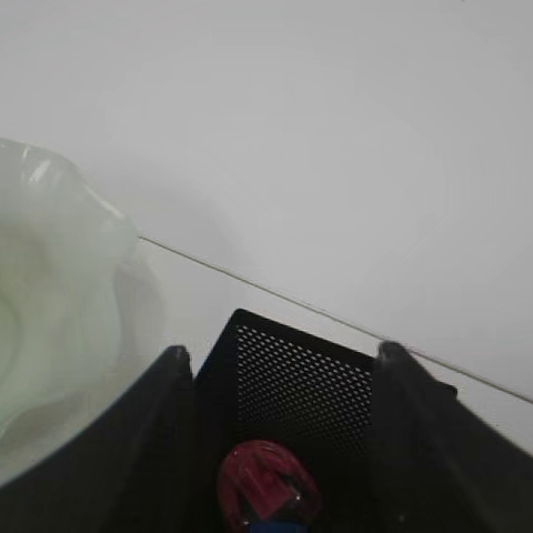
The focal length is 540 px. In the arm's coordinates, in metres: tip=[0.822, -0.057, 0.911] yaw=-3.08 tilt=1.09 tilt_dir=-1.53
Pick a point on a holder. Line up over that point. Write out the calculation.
Holder: at (305, 379)
Going straight down, the gripper lands at: (261, 495)
Gap right in the picture: about 0.012 m
Gap up in the picture: about 0.022 m
Picture right, in the arm's axes = (cos(yaw), sin(yaw)) = (cos(-3.08), sin(-3.08)) = (-0.998, -0.062)
Picture up, in the arm's axes = (-sin(yaw), cos(yaw)) = (0.062, -0.998)
Move = gap right * picture right + gap up * picture up = 0.012 * (-0.998, -0.062) + 0.022 * (0.062, -0.998) = (-0.011, -0.023) m
Target = tip + move = (0.822, -0.057) + (-0.011, -0.023) = (0.811, -0.080) m
Distance to move = sqrt((-0.011)^2 + (-0.023)^2) = 0.025 m
Lined up before moving (within 0.02 m)? 0.025 >= 0.02, so no
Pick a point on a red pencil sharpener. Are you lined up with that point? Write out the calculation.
Red pencil sharpener: at (267, 486)
Going straight down, the gripper lands at: (261, 495)
Gap right in the picture: about 0.001 m
Gap up in the picture: about 0.003 m
Picture right, in the arm's axes = (cos(yaw), sin(yaw)) = (cos(-3.08), sin(-3.08)) = (-0.998, -0.062)
Picture up, in the arm's axes = (-sin(yaw), cos(yaw)) = (0.062, -0.998)
Move = gap right * picture right + gap up * picture up = 0.001 * (-0.998, -0.062) + 0.003 * (0.062, -0.998) = (-0.001, -0.003) m
Target = tip + move = (0.822, -0.057) + (-0.001, -0.003) = (0.821, -0.060) m
Distance to move = sqrt((-0.001)^2 + (-0.003)^2) = 0.003 m
Lined up (within 0.02 m)? 0.003 < 0.02, so yes
